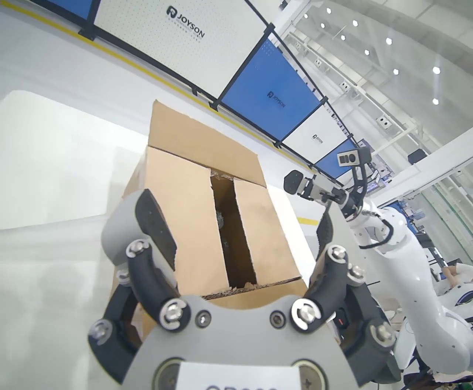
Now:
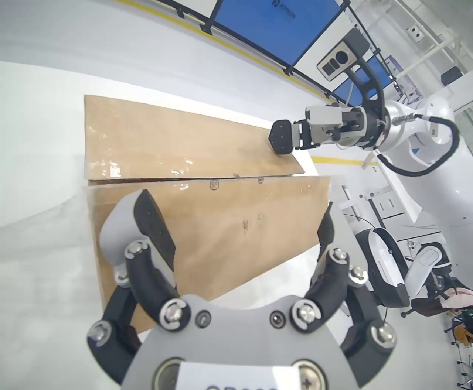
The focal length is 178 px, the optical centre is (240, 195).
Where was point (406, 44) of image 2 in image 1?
[376, 131]
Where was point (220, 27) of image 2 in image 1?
[225, 106]
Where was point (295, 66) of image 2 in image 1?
[282, 141]
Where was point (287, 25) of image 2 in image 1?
[278, 111]
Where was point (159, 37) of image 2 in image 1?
[175, 107]
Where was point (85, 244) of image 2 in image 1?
[100, 257]
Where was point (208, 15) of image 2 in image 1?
[217, 97]
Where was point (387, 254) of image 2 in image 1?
hidden
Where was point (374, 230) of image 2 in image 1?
hidden
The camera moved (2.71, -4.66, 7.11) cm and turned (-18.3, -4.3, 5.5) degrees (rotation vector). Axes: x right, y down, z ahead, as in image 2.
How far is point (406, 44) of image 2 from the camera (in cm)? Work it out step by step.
Match in image 1: (376, 131)
Lens distortion: too large to triangulate
Estimated depth ≈ 424.4 cm
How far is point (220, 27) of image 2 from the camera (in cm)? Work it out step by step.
Match in image 1: (225, 106)
Lens distortion: too large to triangulate
Estimated depth ≈ 193.8 cm
